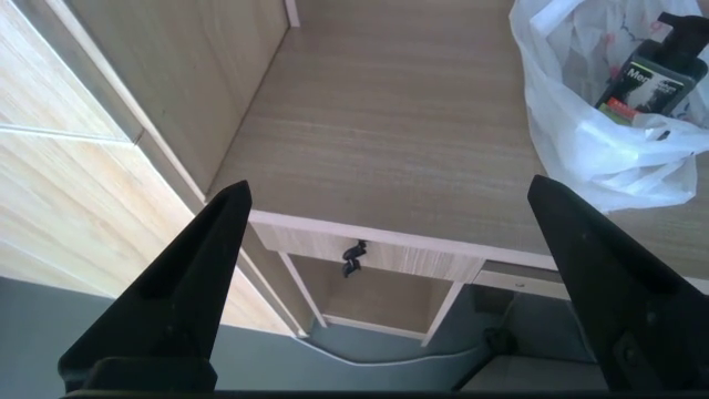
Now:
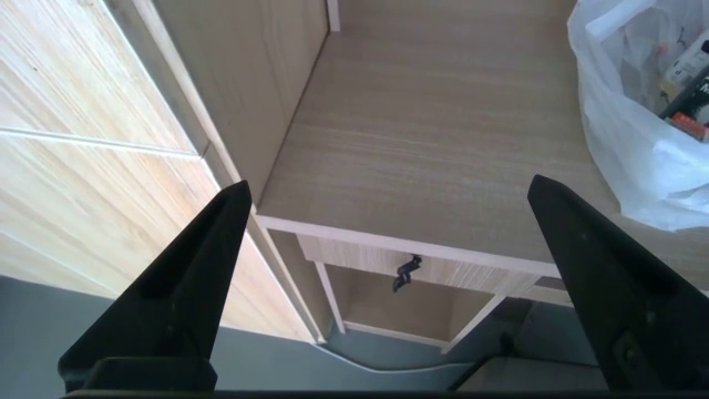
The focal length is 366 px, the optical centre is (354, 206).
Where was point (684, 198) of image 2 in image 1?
[607, 180]
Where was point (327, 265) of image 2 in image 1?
[290, 255]
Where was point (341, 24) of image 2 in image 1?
[300, 20]
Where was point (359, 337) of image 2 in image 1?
[341, 331]
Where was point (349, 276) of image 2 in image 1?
[327, 270]
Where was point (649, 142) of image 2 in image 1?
[574, 123]
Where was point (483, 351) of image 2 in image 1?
[463, 344]
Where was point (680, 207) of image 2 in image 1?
[606, 188]
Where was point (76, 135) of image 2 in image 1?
[17, 125]
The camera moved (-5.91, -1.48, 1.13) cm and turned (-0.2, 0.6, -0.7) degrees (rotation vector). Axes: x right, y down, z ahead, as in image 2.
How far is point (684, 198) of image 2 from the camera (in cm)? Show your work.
Match in image 1: (607, 180)
Lens distortion: small
Corrected for the turn = (607, 180) rotated by (0.2, -0.6, 0.7) degrees = (602, 182)
Disparity in x = 602 − 684 = -82 px
Pixels from centre = 602 − 354 = 248 px
Depth = (focal length × move right − pixels from centre × move ahead) / disparity = (366 × (-5.91) − 248 × 1.13) / (-82) = (-2163.06 − 280.24) / (-82) = -2443.3 / (-82) = 29.8 cm
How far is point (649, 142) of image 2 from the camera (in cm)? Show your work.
Match in image 1: (574, 123)
Lens distortion: small
Corrected for the turn = (574, 123) rotated by (0.2, -0.6, 0.7) degrees = (570, 125)
Disparity in x = 570 − 649 = -79 px
Pixels from centre = 570 − 354 = 216 px
Depth = (focal length × move right − pixels from centre × move ahead) / disparity = (366 × (-5.91) − 216 × 1.13) / (-79) = (-2163.06 − 244.08) / (-79) = -2407.14 / (-79) = 30.5 cm
